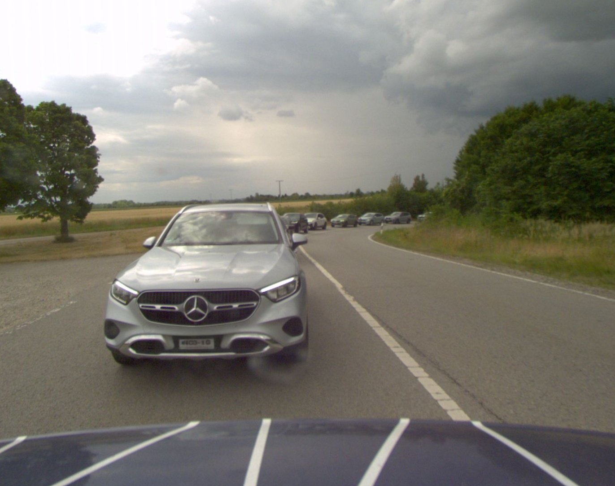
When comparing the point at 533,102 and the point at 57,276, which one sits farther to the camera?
the point at 533,102

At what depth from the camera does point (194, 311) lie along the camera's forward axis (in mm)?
3232

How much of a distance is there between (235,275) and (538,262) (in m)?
11.6

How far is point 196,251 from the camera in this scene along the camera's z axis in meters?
5.42

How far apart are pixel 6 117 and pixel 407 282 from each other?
1706 cm

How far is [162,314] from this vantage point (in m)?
3.20

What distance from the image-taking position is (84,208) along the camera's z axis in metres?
23.6

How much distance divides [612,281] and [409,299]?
4.96 m

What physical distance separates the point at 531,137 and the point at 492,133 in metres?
8.92

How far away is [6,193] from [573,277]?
20.5 m

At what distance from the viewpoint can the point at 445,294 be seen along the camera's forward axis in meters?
8.24

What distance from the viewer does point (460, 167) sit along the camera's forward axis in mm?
33596

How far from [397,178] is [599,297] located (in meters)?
66.3

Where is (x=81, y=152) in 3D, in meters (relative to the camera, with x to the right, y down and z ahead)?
(-12.98, -5.16, 21.84)

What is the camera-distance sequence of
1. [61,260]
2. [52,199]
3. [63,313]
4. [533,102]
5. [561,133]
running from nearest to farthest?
[63,313] < [61,260] < [561,133] < [52,199] < [533,102]

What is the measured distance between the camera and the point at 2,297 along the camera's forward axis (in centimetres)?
839

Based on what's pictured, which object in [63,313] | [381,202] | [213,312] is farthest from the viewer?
[381,202]

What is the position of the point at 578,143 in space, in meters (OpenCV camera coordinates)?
(12.10, -4.56, 19.55)

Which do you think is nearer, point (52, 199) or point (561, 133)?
point (561, 133)

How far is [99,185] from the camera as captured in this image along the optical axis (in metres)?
24.1

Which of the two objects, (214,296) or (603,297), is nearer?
(214,296)

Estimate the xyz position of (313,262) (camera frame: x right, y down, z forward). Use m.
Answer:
(0.10, 0.60, 13.41)

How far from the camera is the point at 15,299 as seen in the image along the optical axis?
822cm
